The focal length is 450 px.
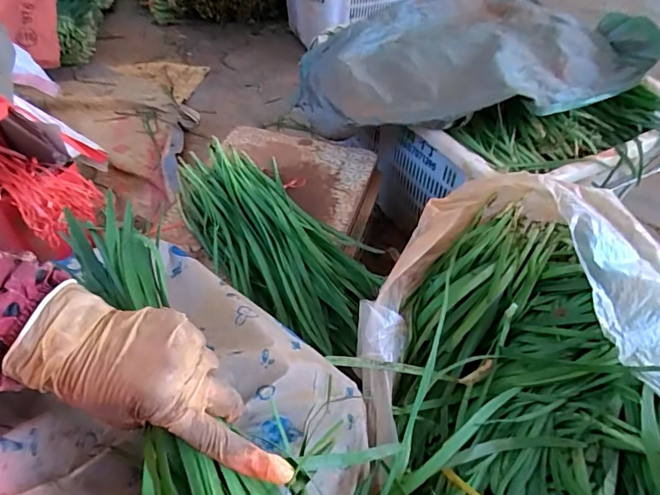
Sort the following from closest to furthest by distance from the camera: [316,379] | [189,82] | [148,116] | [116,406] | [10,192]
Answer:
1. [116,406]
2. [316,379]
3. [10,192]
4. [148,116]
5. [189,82]

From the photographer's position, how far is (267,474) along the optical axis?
0.909 ft

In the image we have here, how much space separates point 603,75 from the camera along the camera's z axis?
0.88 m

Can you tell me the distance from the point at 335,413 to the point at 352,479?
0.06 meters

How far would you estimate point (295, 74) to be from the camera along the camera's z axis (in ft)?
5.01

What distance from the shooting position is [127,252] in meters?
0.36

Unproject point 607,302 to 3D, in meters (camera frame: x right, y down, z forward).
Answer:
(0.290, 0.058, 0.505)

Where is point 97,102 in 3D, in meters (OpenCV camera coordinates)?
(-0.792, -0.494, 1.453)

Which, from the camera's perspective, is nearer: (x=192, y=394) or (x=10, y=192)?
(x=192, y=394)

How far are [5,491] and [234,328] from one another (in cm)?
22.4

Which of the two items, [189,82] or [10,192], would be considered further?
[189,82]

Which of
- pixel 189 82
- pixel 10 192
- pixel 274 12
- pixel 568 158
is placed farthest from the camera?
pixel 274 12

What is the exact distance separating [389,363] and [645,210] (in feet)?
3.23

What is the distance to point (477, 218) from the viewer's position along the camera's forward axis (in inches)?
24.95

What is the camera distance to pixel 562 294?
0.57m

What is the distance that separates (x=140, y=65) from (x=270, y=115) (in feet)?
2.00

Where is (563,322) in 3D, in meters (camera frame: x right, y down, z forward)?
(0.271, 0.088, 0.555)

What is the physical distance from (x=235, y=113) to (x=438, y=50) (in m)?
0.74

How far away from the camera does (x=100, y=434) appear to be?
12.69 inches

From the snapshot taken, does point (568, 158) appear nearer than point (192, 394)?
No

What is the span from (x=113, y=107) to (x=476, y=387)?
1421 mm

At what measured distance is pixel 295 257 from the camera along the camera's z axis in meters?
0.64

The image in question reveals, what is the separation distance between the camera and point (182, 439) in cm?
26.3
